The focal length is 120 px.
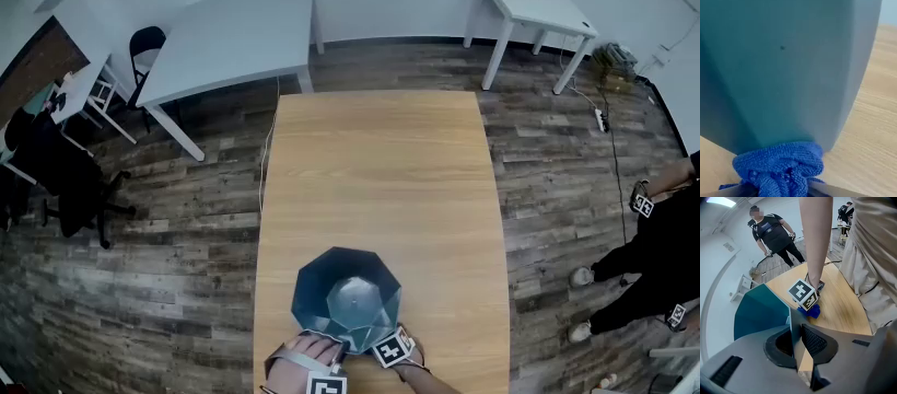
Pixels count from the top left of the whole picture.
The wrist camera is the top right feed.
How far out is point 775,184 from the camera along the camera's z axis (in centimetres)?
7.2

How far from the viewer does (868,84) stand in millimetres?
206

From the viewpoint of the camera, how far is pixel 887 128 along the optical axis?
14.5 centimetres

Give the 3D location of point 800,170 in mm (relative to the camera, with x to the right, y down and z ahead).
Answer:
(3, 55, 82)

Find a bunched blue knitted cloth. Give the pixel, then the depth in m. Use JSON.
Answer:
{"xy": [779, 173], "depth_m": 0.078}

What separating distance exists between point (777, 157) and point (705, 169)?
161 mm

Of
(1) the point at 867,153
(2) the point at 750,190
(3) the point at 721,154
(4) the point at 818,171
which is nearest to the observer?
(2) the point at 750,190

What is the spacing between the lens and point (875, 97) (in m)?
0.182

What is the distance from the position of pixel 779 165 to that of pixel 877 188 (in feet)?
0.369

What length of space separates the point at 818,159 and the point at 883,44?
42.4cm

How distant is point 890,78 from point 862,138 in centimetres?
15.8

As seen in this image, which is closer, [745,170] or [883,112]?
[745,170]

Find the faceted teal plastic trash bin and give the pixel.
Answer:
(768, 30)

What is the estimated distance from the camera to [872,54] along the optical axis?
293 millimetres

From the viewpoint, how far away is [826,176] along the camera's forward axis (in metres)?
0.118

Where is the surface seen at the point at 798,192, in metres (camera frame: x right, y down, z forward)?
(0.002, 0.065, 0.069)

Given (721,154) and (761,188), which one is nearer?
(761,188)

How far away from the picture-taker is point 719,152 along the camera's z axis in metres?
0.161

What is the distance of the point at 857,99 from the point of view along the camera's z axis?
181 mm
